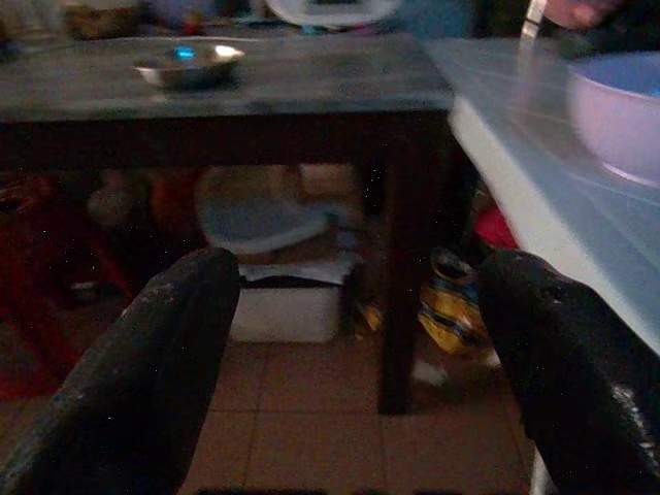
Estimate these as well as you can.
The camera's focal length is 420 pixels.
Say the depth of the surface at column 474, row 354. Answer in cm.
around 85.0 centimetres
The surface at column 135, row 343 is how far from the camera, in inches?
around 2.4 inches
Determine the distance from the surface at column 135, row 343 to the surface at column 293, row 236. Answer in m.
around 0.867 metres
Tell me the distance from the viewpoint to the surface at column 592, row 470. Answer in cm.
around 6.1 centimetres
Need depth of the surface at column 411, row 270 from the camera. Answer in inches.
around 24.3 inches
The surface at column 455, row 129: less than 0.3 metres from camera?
no
